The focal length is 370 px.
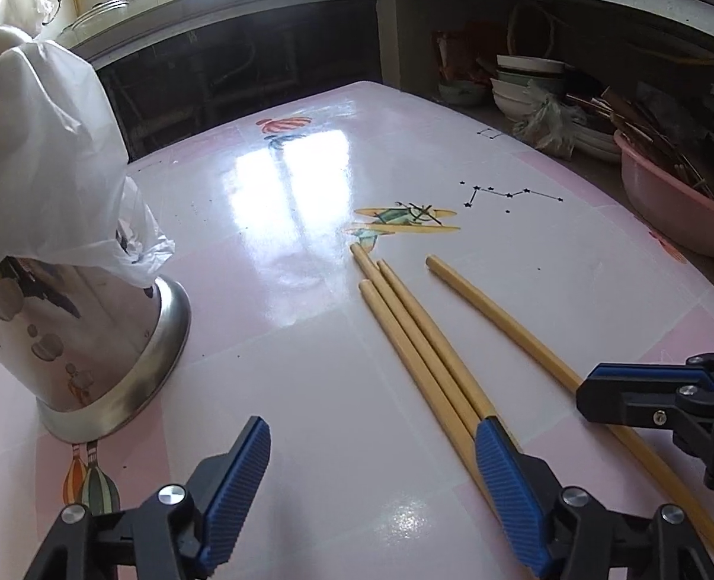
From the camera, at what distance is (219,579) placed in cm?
9.1

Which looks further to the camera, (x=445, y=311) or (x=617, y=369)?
(x=445, y=311)

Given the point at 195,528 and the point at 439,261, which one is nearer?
the point at 195,528

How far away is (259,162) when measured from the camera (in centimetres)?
32.8

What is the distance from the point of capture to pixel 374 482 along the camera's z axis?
115 mm

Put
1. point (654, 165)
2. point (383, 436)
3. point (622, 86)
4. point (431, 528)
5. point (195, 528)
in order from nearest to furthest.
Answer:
point (195, 528) < point (431, 528) < point (383, 436) < point (654, 165) < point (622, 86)

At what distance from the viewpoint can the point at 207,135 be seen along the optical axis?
1.445 ft

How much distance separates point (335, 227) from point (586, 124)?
0.557 m

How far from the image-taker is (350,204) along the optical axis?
247 millimetres

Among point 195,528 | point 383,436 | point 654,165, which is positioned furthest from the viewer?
point 654,165

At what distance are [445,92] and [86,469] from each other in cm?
89.3

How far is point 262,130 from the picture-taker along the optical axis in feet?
1.342

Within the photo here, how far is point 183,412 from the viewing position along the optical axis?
0.143 metres

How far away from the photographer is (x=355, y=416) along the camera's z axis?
0.135 m

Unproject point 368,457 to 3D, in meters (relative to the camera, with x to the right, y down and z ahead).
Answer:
(0.004, 0.060, 0.122)

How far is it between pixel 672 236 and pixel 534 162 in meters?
0.291

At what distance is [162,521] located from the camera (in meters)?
0.059

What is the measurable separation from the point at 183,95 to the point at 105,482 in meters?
1.536

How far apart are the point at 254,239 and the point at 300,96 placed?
126.6cm

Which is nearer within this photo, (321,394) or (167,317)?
(321,394)

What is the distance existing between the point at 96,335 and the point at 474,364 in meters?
0.164

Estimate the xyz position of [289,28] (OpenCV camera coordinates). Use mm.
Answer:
(-245, -948, 1049)

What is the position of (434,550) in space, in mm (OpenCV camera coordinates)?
(25, 84, 95)
